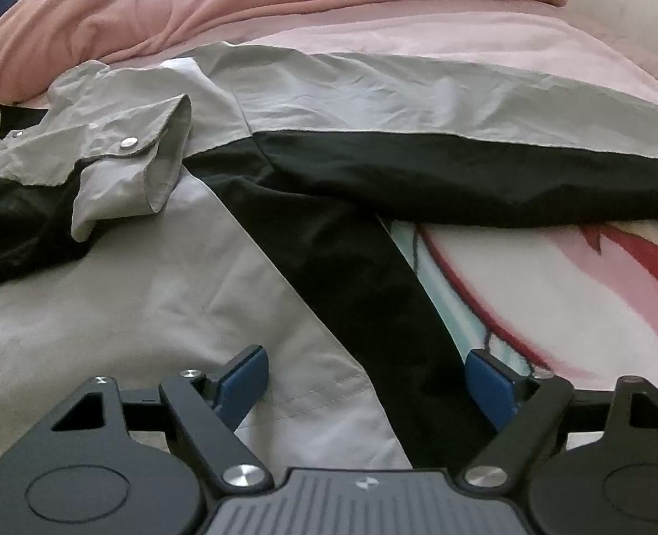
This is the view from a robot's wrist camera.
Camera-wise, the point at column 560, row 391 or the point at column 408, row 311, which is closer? The point at column 560, row 391, I think.
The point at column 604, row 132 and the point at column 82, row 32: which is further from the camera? The point at column 82, row 32 is deeper.
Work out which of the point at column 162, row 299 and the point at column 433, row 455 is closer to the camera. It's the point at column 433, row 455.
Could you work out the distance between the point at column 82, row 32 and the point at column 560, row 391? Roughly 717 mm in a straight line.
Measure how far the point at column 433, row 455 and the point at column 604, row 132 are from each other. 265 mm or so.
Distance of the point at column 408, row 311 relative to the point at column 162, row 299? I get 101 mm.
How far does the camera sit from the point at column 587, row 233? It's roughly 183 mm from the lens.
